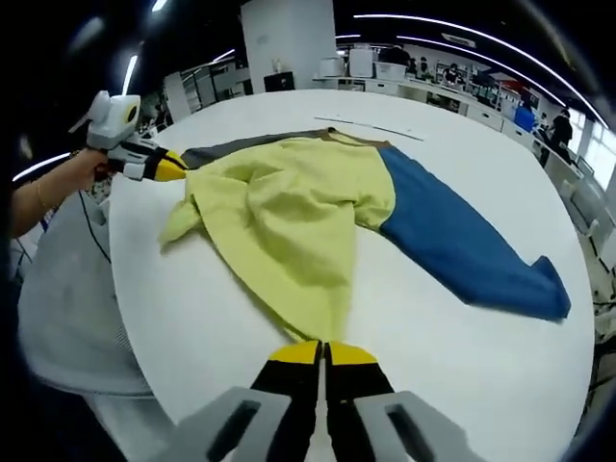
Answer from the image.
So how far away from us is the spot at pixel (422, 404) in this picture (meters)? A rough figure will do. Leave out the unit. 0.05
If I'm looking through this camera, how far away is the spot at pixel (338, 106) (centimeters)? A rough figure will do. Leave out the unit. 56
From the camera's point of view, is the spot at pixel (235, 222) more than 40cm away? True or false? false
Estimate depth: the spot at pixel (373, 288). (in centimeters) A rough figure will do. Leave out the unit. 16
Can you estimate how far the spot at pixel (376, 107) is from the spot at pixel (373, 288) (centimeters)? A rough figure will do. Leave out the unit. 66
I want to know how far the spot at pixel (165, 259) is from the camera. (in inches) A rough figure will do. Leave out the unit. 8
